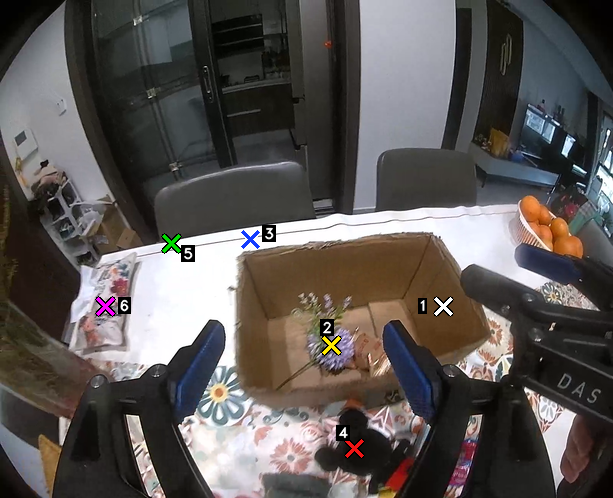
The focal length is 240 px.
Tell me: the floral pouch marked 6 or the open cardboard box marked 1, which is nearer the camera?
open cardboard box

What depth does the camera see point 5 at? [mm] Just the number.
489

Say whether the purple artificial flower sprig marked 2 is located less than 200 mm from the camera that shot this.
No

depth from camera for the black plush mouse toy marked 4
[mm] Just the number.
191

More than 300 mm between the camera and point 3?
Yes

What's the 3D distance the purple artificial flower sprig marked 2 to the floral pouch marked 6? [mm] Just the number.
406

